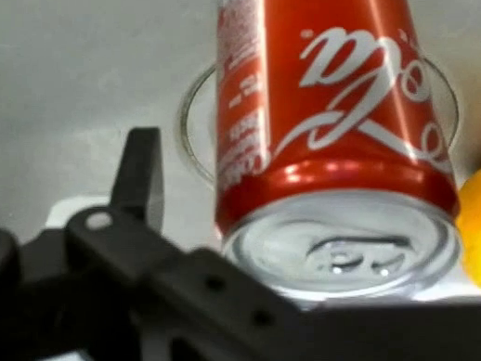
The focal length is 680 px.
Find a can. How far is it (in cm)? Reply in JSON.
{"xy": [335, 209], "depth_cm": 14.3}
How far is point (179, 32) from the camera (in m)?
0.239
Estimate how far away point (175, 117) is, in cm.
26.9
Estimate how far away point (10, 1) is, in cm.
23.1
